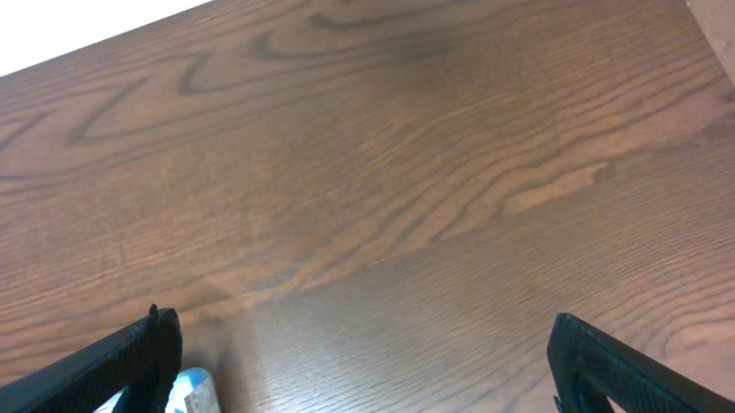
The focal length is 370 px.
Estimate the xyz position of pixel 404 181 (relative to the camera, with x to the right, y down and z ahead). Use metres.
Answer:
(0.043, -0.024, 0.392)

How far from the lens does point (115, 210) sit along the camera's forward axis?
404mm

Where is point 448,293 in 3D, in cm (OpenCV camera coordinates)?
(8.5, 8.9, 37.4)

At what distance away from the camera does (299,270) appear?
15.16 inches

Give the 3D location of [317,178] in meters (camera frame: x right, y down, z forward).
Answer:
(-0.050, -0.028, 0.398)

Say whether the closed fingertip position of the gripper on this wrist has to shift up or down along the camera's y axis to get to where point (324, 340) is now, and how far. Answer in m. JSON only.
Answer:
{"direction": "down", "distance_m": 0.101}

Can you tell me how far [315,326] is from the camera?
14.81 inches

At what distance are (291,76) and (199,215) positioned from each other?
183mm

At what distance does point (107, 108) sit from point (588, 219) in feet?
1.768

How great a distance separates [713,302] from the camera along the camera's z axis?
1.188 feet

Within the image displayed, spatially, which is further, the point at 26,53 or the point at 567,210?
the point at 26,53

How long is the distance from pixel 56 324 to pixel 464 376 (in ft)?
1.396

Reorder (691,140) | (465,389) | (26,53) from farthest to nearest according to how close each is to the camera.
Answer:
1. (26,53)
2. (691,140)
3. (465,389)

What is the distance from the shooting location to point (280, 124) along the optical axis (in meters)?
0.408

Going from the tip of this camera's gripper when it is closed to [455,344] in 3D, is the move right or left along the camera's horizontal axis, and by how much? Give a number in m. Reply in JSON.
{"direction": "right", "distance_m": 0.090}

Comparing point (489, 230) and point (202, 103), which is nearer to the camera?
point (489, 230)

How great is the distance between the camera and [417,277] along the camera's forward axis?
37.8cm

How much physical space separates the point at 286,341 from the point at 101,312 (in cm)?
20.0

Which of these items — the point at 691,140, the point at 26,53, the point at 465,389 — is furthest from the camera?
the point at 26,53

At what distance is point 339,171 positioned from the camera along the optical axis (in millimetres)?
398

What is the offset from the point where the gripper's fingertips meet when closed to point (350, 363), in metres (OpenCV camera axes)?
(-0.013, 0.123, 0.275)

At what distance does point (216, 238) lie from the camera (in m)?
0.394

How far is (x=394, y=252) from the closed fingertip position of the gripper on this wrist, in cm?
29.0

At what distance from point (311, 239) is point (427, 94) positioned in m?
0.199

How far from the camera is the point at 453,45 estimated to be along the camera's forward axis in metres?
0.412

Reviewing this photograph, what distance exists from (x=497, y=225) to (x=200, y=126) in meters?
0.338
